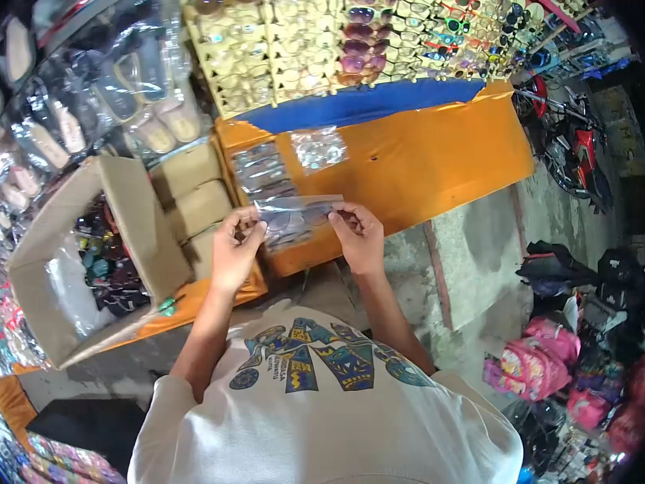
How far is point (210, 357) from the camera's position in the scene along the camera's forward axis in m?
0.330

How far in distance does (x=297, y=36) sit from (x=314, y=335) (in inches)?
25.35

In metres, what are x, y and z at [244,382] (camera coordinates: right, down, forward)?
(-0.077, 0.141, 0.212)

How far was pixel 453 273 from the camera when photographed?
149.1 cm

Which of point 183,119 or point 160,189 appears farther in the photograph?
point 160,189

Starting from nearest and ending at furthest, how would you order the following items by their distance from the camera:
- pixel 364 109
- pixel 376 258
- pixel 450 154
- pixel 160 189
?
pixel 376 258, pixel 160 189, pixel 364 109, pixel 450 154

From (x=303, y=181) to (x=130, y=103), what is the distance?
52.2 centimetres

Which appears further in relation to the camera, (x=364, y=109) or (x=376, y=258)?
(x=364, y=109)

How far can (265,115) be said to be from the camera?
0.651 meters

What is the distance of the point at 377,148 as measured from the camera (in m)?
0.783

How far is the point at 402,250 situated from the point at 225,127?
1275 mm

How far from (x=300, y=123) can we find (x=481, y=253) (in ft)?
5.010

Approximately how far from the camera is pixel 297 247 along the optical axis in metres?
0.734

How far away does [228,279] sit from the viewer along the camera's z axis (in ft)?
1.129

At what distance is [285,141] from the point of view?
71.0 centimetres

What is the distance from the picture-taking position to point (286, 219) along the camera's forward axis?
1.397 feet

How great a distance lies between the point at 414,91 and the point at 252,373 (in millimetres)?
960

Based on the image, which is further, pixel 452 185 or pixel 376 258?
pixel 452 185

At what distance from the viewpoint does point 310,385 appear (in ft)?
0.672

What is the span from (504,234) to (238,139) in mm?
1871

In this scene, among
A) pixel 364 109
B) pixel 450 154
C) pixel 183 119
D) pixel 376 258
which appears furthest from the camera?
pixel 450 154

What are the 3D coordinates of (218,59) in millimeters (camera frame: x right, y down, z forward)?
(-230, -421, 415)

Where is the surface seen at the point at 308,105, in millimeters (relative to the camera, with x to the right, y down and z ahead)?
(-39, -420, 683)
